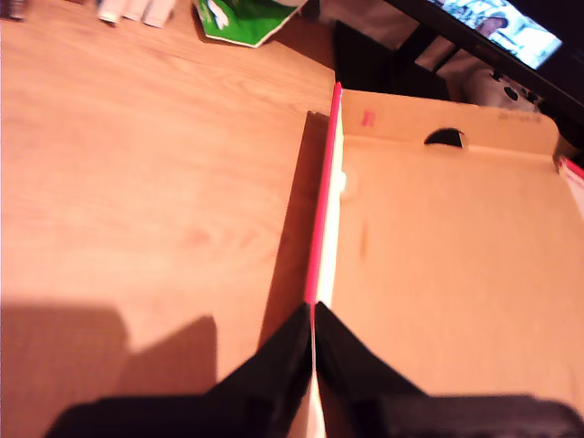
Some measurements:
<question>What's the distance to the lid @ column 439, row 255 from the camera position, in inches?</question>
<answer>About 12.2 inches.</answer>
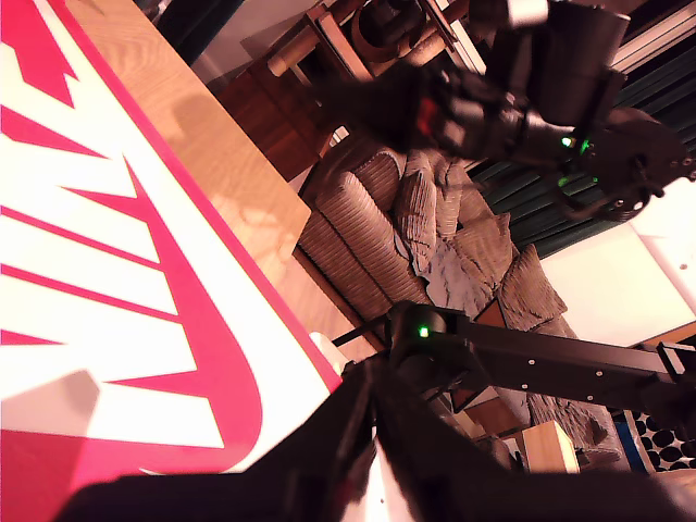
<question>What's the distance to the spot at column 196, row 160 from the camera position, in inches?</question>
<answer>About 20.9 inches.</answer>
